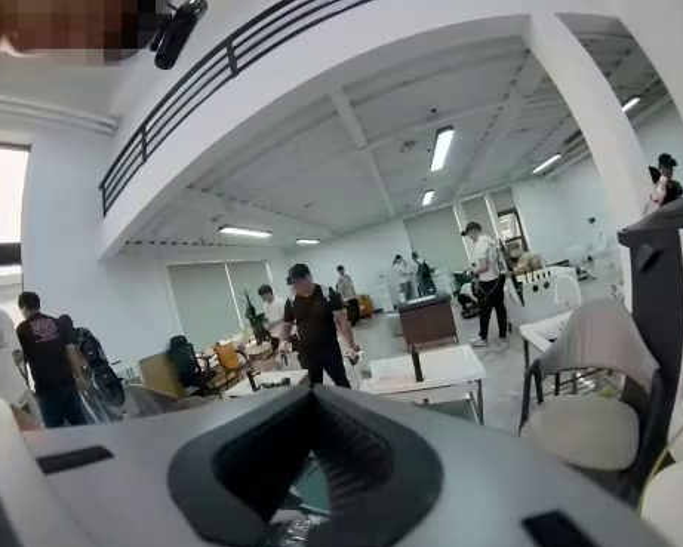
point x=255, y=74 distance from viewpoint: 1.25 metres
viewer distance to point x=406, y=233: 4.88 metres
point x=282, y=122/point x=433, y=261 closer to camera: Point x=282, y=122
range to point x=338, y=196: 3.93 metres
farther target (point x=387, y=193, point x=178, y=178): Point x=387, y=193
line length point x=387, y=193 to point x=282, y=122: 2.73 metres
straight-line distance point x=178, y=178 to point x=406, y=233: 4.37 metres
